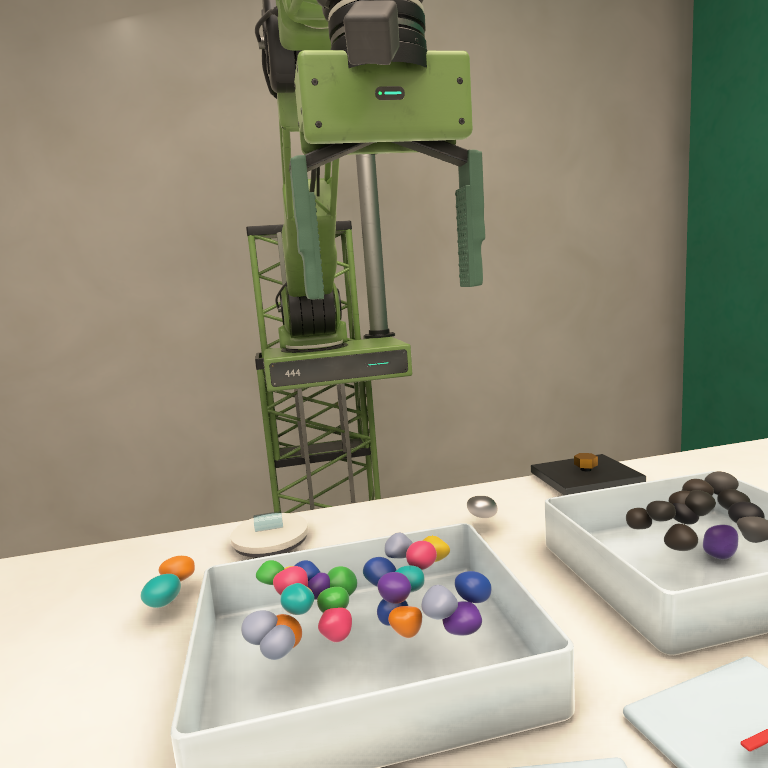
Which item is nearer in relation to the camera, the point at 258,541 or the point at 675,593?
the point at 675,593

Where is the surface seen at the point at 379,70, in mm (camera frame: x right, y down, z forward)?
(-3, -197, 345)

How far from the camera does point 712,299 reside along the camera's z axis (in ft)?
7.310

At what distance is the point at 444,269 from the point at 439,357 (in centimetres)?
38.0

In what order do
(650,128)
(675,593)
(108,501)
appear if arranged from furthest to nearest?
(650,128) > (108,501) > (675,593)

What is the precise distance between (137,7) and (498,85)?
4.571 ft

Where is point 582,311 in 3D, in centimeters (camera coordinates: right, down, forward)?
(91.4, -33.4, 253.0)

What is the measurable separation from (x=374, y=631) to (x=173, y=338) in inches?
74.76

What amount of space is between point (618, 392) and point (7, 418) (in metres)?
2.626

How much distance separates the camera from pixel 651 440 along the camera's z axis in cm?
273.0

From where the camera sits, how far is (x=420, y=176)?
227.1 centimetres

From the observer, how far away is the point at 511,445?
257.2 centimetres

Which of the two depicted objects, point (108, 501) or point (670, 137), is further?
point (670, 137)

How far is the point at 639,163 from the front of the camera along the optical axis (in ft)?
8.082

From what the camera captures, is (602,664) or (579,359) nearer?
(602,664)

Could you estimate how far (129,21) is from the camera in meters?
1.962

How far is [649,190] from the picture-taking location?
8.190ft

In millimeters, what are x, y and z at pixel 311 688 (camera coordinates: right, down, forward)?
(-60, 250, 451)

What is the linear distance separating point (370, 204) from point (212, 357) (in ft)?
3.486

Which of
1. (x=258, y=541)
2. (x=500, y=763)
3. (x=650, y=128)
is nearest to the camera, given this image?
(x=500, y=763)

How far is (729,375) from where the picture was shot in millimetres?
2188

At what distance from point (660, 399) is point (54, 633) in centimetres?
273.5

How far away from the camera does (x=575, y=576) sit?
589mm
